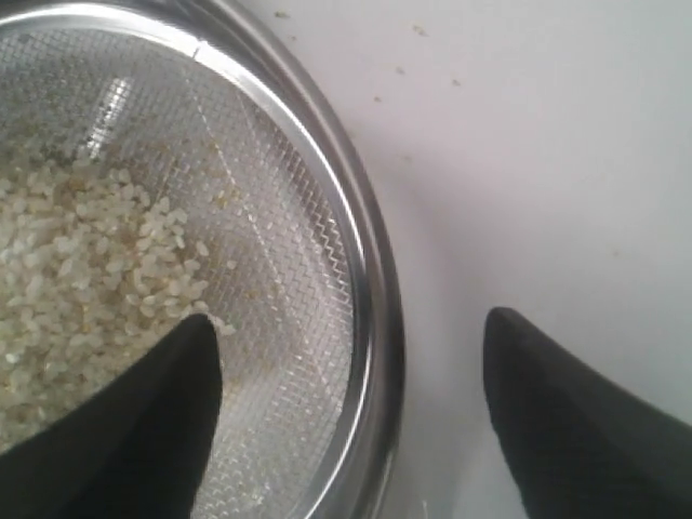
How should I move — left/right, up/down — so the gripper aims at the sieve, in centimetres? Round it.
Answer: Left: 5 cm / up: 5 cm.
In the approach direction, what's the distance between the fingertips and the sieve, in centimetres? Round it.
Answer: Roughly 8 cm.
